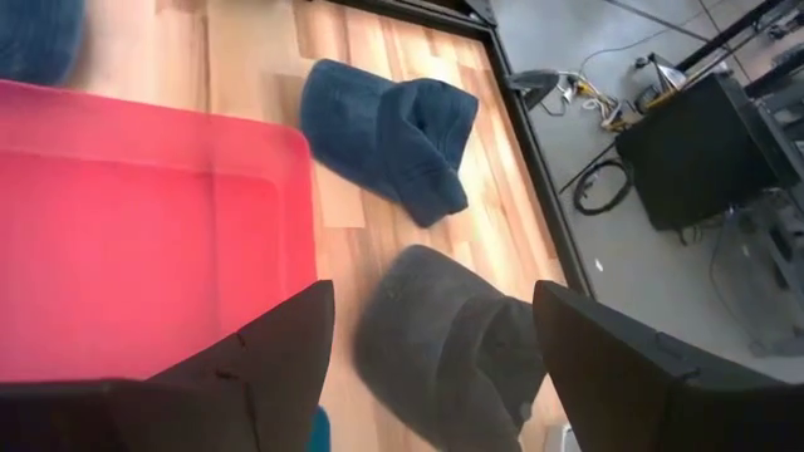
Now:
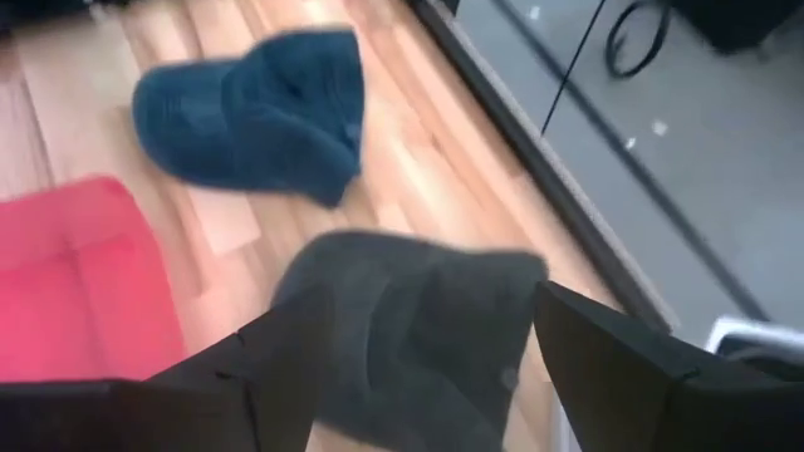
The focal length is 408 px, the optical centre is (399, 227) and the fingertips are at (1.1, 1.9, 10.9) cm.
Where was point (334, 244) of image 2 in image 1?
[427, 255]
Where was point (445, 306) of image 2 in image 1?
[503, 336]
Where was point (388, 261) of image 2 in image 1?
[465, 284]
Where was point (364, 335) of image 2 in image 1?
[445, 334]
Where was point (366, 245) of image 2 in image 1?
[450, 266]
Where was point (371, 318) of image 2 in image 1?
[451, 322]
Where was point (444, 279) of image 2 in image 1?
[512, 312]
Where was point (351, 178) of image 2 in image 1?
[455, 211]
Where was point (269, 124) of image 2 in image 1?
[417, 145]
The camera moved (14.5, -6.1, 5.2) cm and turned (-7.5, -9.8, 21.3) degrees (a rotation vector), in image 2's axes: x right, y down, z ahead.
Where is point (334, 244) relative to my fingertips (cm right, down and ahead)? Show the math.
Same point in image 1: (427, 255)
Lens distortion: small
Without the rotation = (427, 255) rotated by (7.5, 9.8, -21.3) degrees = (496, 177)
Shift in x = 496 - 334 = 162 px
Pixels from centre = 496 - 399 = 97 px
Depth = (focal length · move right - pixels from centre · move ahead) / shift = (408 · 14.5 - 97 · 5.2) / 162 = (5916 - 504.4) / 162 = 5411.6 / 162 = 33.4 cm
Right of the camera = (x - centre x) · depth / focal length = (334 - 399) · 33.4 / 408 = -5.3 cm
Down from the camera = (y - centre y) · depth / focal length = (244 - 227) · 33.4 / 408 = 1.4 cm
Offset = (right, down, depth) - fingertips = (-5.3, 1.4, 33.4) - (1.1, 1.9, 10.9) = (-6.4, -0.5, 22.5) cm
Between the fingers? no
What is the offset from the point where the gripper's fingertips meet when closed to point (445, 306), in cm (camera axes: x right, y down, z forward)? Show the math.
Same point in image 1: (503, 336)
Lens distortion: small
Without the rotation = (503, 336) rotated by (7.5, 9.8, -21.3) degrees = (602, 227)
Shift in x = 602 - 445 = 157 px
Pixels from centre = 602 - 399 = 203 px
Depth = (focal length · move right - pixels from centre · move ahead) / shift = (408 · 14.5 - 203 · 5.2) / 157 = (5916 - 1055.6) / 157 = 4860.4 / 157 = 31.0 cm
Right of the camera = (x - centre x) · depth / focal length = (445 - 399) · 31.0 / 408 = 3.5 cm
Down from the camera = (y - centre y) · depth / focal length = (306 - 227) · 31.0 / 408 = 6.0 cm
Offset = (right, down, depth) - fingertips = (3.5, 6.0, 31.0) - (1.1, 1.9, 10.9) = (2.4, 4.1, 20.1) cm
Between the fingers? no
